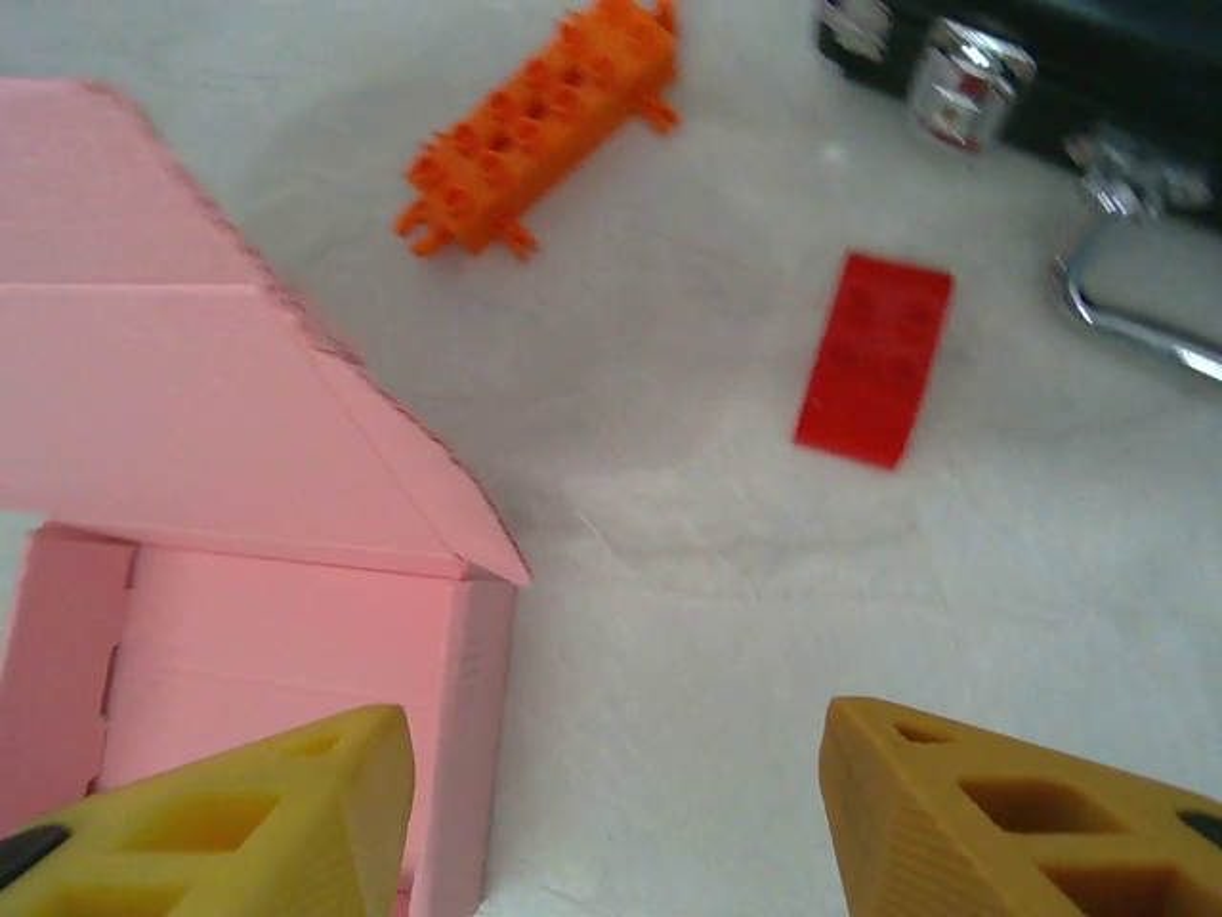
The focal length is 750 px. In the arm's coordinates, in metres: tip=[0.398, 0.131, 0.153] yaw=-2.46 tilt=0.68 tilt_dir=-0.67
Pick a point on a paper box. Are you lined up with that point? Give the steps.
Paper box: at (243, 444)
Going straight down, the gripper lands at: (692, 666)
Gap right in the picture ≈ -0.092 m
Gap up in the picture ≈ 0.054 m
Picture right, in the arm's axes = (cos(yaw), sin(yaw)) = (cos(-2.46), sin(-2.46)) = (-0.777, -0.630)
Picture up, in the arm's axes = (-sin(yaw), cos(yaw)) = (0.630, -0.777)
Move = gap right × picture right + gap up × picture up = -0.092 × (-0.777, -0.630) + 0.054 × (0.630, -0.777) = (0.106, 0.016) m
New position = tip + move = (0.398, 0.131) + (0.106, 0.016) = (0.504, 0.147) m
Length of the move = √(0.106² + 0.016²) = 0.107 m
Lined up (within 0.02 m)? 0.107 ≥ 0.02, so no
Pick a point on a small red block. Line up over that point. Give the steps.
Small red block: at (888, 310)
Going straight down, the gripper lands at: (692, 666)
Gap right in the picture ≈ 0.061 m
Gap up in the picture ≈ 0.099 m
Picture right, in the arm's axes = (cos(yaw), sin(yaw)) = (cos(-2.46), sin(-2.46)) = (-0.777, -0.630)
Picture up, in the arm's axes = (-sin(yaw), cos(yaw)) = (0.630, -0.777)
Move = gap right × picture right + gap up × picture up = 0.061 × (-0.777, -0.630) + 0.099 × (0.630, -0.777) = (0.015, -0.115) m
New position = tip + move = (0.398, 0.131) + (0.015, -0.115) = (0.413, 0.016) m
Length of the move = √(0.015² + (-0.115)²) = 0.116 m
Lined up already (within 0.02 m)? 0.116 ≥ 0.02, so no
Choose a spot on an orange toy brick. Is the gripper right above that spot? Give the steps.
Orange toy brick: at (608, 62)
Going straight down, the gripper lands at: (692, 666)
Gap right in the picture ≈ -0.019 m
Gap up in the picture ≈ 0.191 m
Picture right, in the arm's axes = (cos(yaw), sin(yaw)) = (cos(-2.46), sin(-2.46)) = (-0.777, -0.630)
Picture up, in the arm's axes = (-sin(yaw), cos(yaw)) = (0.630, -0.777)
Move = gap right × picture right + gap up × picture up = -0.019 × (-0.777, -0.630) + 0.191 × (0.630, -0.777) = (0.135, -0.136) m
New position = tip + move = (0.398, 0.131) + (0.135, -0.136) = (0.533, -0.005) m
Length of the move = √(0.135² + (-0.136)²) = 0.192 m
Lined up (within 0.02 m)? 0.192 ≥ 0.02, so no
